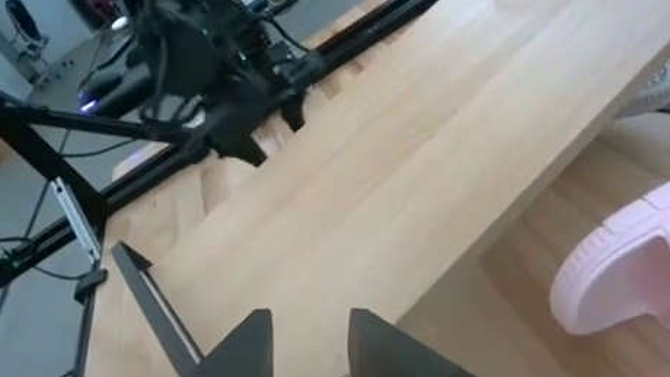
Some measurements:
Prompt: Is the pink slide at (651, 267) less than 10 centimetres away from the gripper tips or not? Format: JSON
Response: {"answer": false}

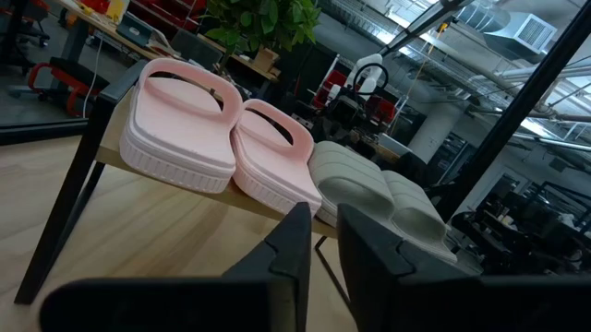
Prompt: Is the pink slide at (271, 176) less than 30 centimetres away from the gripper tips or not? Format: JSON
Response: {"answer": true}

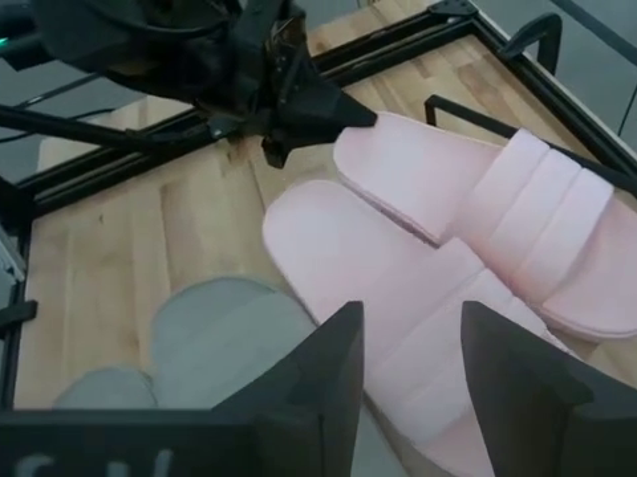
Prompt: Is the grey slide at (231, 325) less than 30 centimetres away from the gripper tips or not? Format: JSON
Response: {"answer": true}

